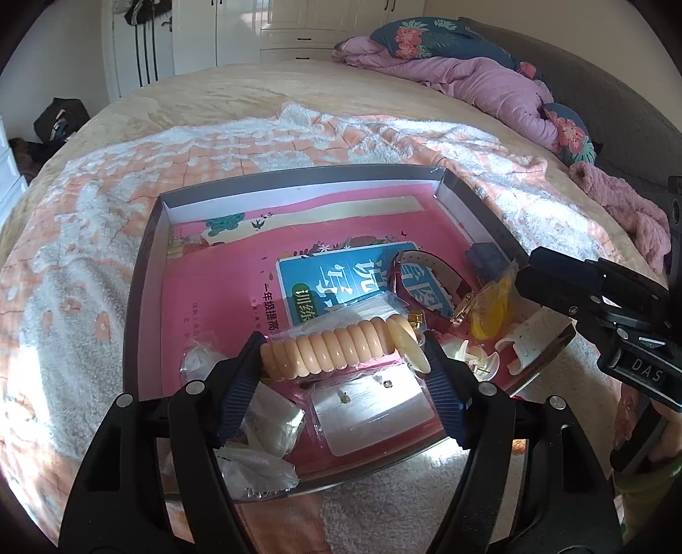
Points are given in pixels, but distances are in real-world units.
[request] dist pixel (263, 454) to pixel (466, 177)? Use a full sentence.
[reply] The real-world distance between pixel (263, 454) and pixel (466, 177) is approximately 33 centimetres.
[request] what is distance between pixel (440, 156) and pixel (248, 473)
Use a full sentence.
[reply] Pixel (440, 156) and pixel (248, 473) are 37 centimetres apart.
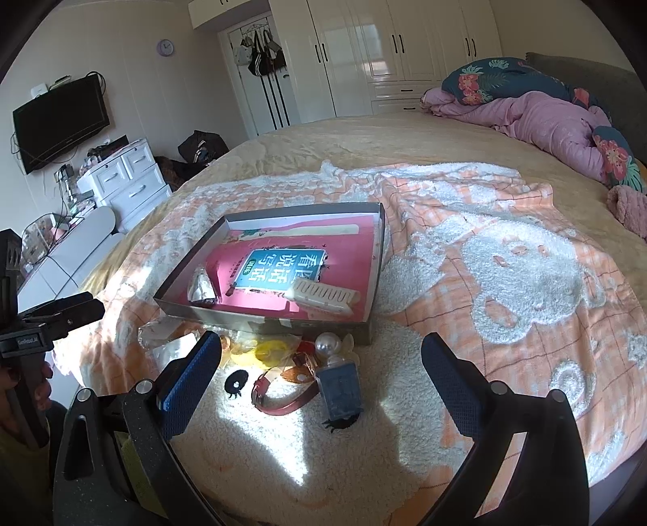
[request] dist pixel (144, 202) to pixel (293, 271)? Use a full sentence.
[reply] The real-world distance between pixel (144, 202) and pixel (293, 271) is approximately 161 centimetres.
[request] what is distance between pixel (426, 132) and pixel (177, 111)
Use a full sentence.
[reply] Pixel (426, 132) and pixel (177, 111) are 235 centimetres apart.
